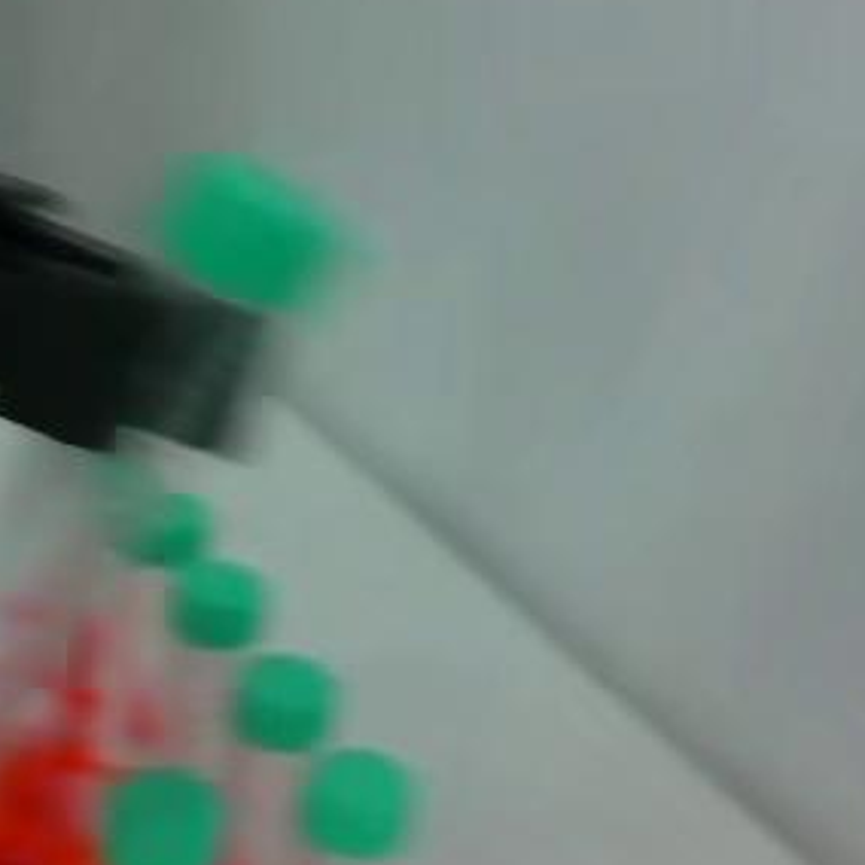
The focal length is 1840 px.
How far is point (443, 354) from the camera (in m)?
0.663
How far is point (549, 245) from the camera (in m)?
0.613
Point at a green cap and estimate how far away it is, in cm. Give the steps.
Pixel: (159, 817)
Edges: (105, 829), (223, 829)
Size in the image = 223 - 105 = 118 px
Real size ~ 1.9 cm
Depth = focal length * real size / size in the image = 1840 * 1.9 / 118 = 29.6 cm
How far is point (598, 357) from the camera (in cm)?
59.5
